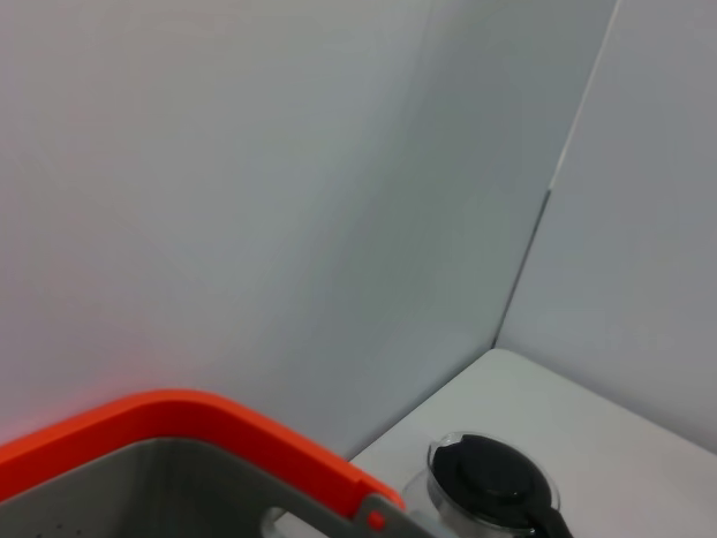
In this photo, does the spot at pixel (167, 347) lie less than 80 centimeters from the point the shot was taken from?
Yes.
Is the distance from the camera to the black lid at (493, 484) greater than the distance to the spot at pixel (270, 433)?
Yes.
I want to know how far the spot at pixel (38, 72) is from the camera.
24.1 centimeters.
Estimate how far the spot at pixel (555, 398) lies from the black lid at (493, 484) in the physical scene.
36.2 centimeters.
